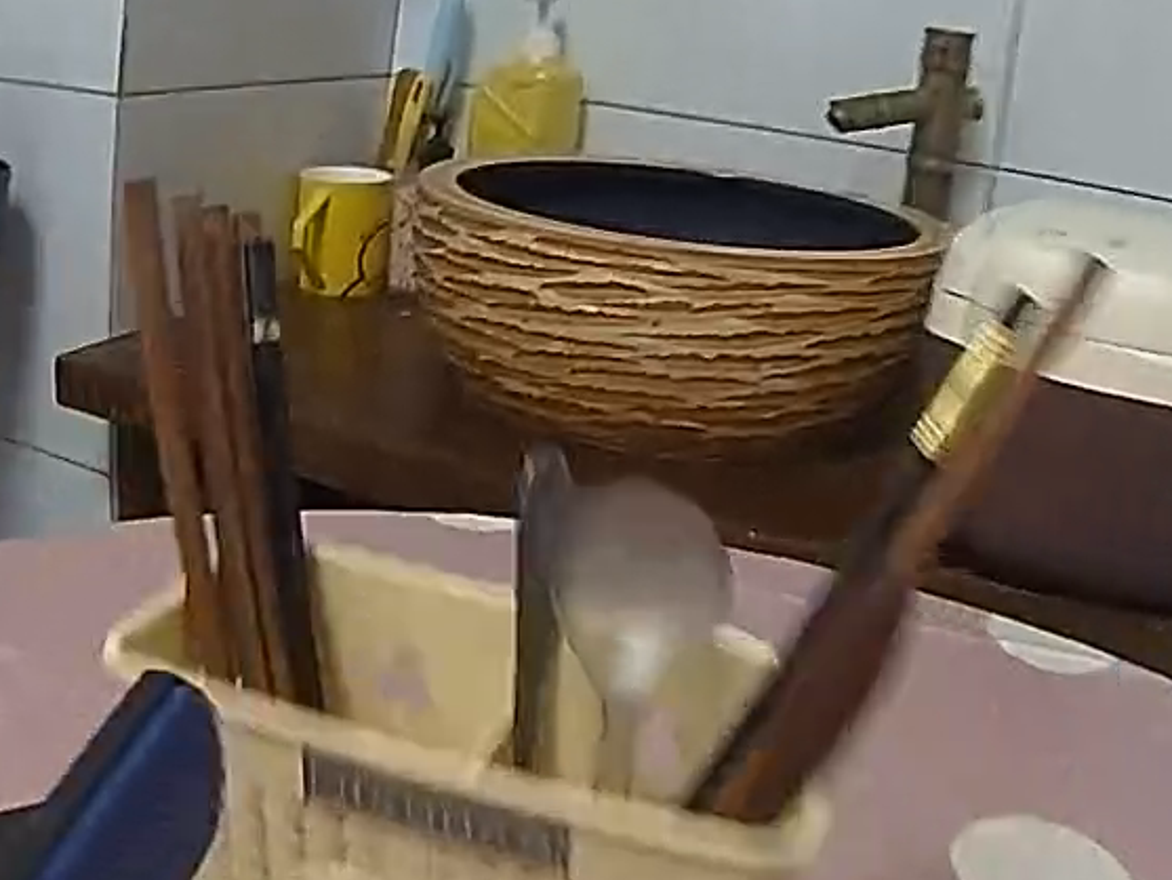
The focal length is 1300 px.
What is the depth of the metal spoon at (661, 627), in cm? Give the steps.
Real span ~ 3.2 cm
Opposite edges: (571, 647), (728, 614)
Span in the image = sqrt((728 - 571)**2 + (647 - 614)**2) = 160 px
Depth = focal length * real span / span in the image = 1300 * 3.2 / 160 = 26.0 cm
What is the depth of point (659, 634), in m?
0.250
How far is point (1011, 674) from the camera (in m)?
0.595
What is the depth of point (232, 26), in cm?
99.9
